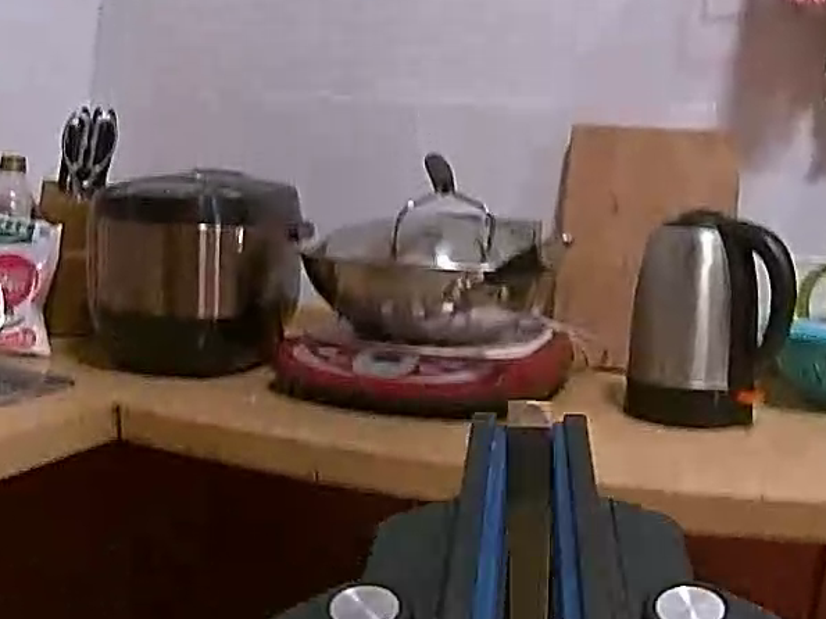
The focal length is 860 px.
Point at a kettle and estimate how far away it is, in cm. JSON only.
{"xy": [696, 346], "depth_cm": 89.8}
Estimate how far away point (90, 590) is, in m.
0.766
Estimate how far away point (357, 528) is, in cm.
76.4
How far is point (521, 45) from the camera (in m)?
1.311
